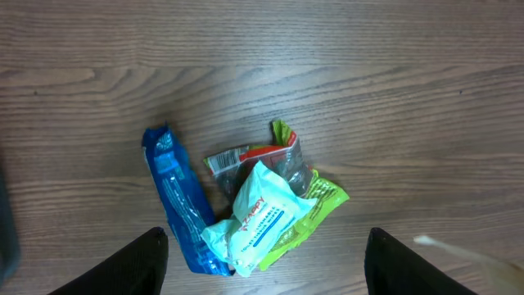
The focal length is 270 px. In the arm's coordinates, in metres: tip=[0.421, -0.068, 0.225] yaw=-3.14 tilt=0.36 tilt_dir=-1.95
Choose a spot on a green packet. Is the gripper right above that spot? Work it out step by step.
Green packet: pixel (230, 165)
Where the gripper would land: (235, 156)
Offset right in the picture ≈ -0.006 m
Offset up in the picture ≈ -0.011 m
Picture right, in the arm's axes = (cos(yaw), sin(yaw)) = (cos(-3.14), sin(-3.14)) = (-1.000, -0.002)
Picture up, in the arm's axes = (-sin(yaw), cos(yaw)) = (0.002, -1.000)
Move = offset right * picture right + offset up * picture up = -0.006 * (-1.000, -0.002) + (-0.011) * (0.002, -1.000) = (0.006, 0.011) m
Goal = tip + move = (0.421, -0.068) + (0.006, 0.011) = (0.427, -0.057) m
Distance to move = sqrt(0.006^2 + 0.011^2) = 0.013 m
Lined up (within 0.02 m)? 0.013 < 0.02, so yes
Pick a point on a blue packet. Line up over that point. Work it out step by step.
Blue packet: pixel (190, 214)
Where the gripper would land: (235, 156)
Offset right in the picture ≈ -0.049 m
Offset up in the picture ≈ -0.064 m
Picture right, in the arm's axes = (cos(yaw), sin(yaw)) = (cos(-3.14), sin(-3.14)) = (-1.000, -0.002)
Picture up, in the arm's axes = (-sin(yaw), cos(yaw)) = (0.002, -1.000)
Move = offset right * picture right + offset up * picture up = -0.049 * (-1.000, -0.002) + (-0.064) * (0.002, -1.000) = (0.049, 0.064) m
Goal = tip + move = (0.421, -0.068) + (0.049, 0.064) = (0.470, -0.004) m
Distance to move = sqrt(0.049^2 + 0.064^2) = 0.081 m
Lined up to begin with (within 0.02 m)? 0.081 >= 0.02, so no
